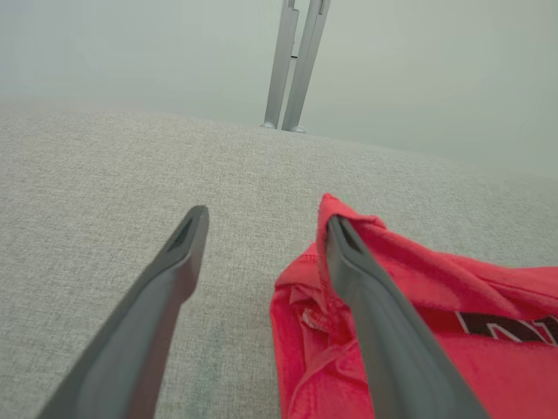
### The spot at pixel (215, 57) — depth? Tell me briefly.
Close to 54.4 cm.

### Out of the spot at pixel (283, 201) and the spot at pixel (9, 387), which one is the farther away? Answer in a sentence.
The spot at pixel (283, 201) is further away.

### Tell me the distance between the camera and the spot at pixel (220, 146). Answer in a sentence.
The camera is 29.5 cm from the spot at pixel (220, 146).

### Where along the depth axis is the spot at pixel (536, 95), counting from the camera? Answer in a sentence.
The spot at pixel (536, 95) sits about 62.6 cm away.

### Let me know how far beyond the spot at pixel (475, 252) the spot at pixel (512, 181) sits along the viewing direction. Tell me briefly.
Roughly 12.1 cm farther from the camera.

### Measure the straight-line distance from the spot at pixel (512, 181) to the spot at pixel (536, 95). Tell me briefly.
Approximately 43.9 cm.

